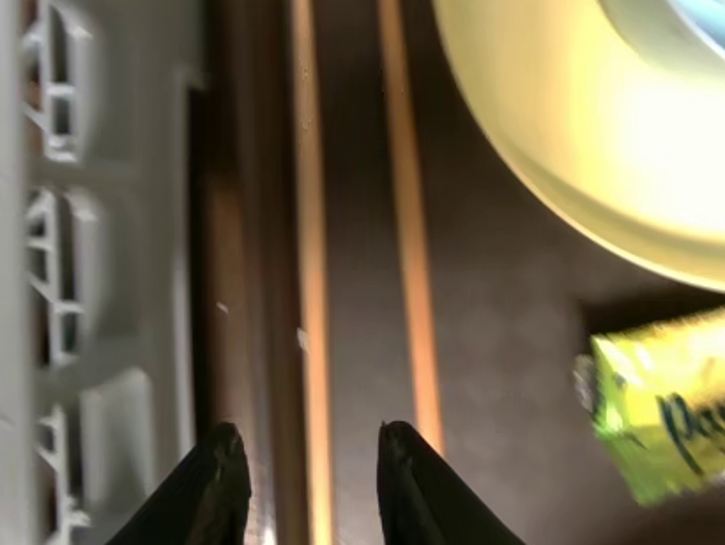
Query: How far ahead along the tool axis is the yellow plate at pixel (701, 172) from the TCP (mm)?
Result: 89 millimetres
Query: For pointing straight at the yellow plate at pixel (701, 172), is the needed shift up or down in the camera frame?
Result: Up
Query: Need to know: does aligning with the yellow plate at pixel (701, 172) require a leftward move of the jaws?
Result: No
